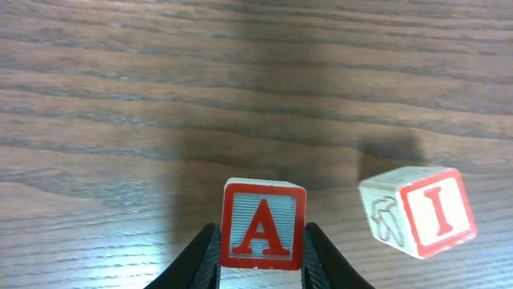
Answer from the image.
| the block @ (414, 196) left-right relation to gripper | right |
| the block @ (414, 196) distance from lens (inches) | 4 |
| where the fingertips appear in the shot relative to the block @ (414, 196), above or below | below |
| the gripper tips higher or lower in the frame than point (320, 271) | higher |
